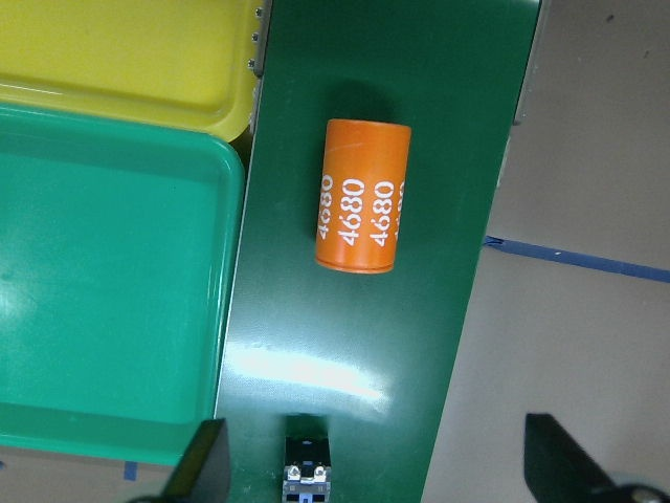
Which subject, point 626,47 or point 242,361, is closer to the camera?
point 242,361

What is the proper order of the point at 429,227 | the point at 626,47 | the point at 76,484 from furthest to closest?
1. the point at 76,484
2. the point at 626,47
3. the point at 429,227

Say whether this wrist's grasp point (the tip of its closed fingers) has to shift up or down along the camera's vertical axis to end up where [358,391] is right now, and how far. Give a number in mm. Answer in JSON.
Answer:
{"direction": "down", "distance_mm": 35}

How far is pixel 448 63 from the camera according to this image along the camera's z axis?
0.928ft

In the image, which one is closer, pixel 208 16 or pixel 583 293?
pixel 208 16

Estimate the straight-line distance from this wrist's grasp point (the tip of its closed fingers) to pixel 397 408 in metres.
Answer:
0.174

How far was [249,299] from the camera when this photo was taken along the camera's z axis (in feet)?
1.003

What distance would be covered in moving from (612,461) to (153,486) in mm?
396

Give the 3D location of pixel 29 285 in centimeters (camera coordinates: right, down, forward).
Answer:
(-23.2, 2.8, 36.0)

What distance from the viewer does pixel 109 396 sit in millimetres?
382

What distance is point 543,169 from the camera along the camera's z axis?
367 millimetres

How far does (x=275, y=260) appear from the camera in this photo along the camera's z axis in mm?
302

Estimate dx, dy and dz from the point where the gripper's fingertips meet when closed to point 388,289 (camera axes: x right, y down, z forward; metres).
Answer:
(0.020, -0.034, 0.148)

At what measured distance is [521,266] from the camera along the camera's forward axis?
38.1cm

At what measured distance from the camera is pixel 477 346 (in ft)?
1.287

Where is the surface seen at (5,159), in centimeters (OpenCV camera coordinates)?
(-23.6, -6.2, 33.9)

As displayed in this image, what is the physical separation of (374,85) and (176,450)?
1.001 feet

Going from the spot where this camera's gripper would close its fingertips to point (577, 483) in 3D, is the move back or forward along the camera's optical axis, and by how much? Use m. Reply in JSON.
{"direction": "back", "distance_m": 0.046}

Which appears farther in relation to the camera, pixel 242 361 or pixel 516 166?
pixel 516 166

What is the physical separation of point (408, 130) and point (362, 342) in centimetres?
13.7

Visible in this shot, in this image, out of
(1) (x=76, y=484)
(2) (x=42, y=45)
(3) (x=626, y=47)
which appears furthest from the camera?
(1) (x=76, y=484)

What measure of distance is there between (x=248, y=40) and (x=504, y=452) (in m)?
0.380

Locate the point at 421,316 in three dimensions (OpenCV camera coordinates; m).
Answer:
(0.052, 0.044, 0.312)

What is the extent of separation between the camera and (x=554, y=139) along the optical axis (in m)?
0.363

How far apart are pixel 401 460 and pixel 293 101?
247 mm

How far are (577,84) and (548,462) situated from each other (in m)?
0.312

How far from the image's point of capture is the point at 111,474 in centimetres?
39.9
